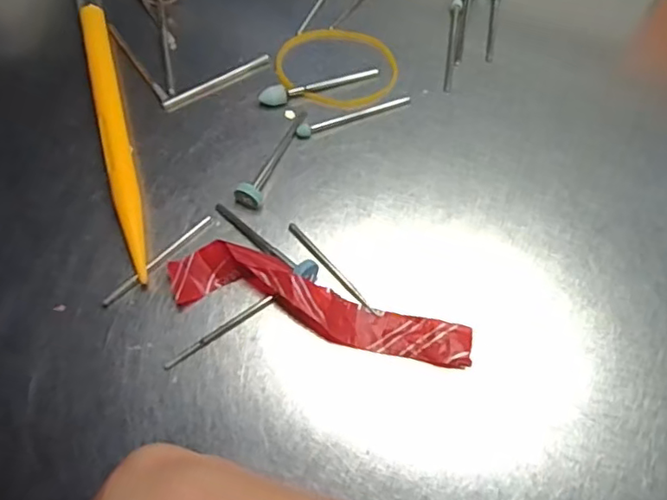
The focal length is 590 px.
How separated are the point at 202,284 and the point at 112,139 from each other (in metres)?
0.062

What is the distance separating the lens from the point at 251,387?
18.1 cm

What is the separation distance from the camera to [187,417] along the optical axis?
0.582 feet

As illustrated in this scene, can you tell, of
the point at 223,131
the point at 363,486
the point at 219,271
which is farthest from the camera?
the point at 223,131

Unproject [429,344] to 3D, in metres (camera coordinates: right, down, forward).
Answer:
(0.030, 0.030, 0.181)

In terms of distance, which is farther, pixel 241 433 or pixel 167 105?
pixel 167 105

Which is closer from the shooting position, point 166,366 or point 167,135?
point 166,366

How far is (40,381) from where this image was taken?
18.4 centimetres

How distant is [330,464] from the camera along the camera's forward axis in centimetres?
17.2

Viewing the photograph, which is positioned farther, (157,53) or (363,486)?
(157,53)

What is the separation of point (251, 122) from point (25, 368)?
0.111 metres

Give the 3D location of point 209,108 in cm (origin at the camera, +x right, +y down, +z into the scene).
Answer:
(-4.6, -5.3, 22.3)

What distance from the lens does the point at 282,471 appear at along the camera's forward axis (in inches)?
6.70

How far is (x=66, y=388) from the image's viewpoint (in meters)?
0.182

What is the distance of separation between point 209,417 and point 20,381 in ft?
0.196

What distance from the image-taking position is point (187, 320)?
18.9 centimetres

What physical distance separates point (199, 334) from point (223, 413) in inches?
1.03

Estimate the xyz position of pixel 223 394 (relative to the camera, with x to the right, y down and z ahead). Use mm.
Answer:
(-33, 44, 180)

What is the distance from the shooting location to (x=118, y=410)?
0.588ft

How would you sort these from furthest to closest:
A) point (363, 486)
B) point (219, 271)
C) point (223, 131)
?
point (223, 131) > point (219, 271) > point (363, 486)

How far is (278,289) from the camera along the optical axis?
18.0 cm
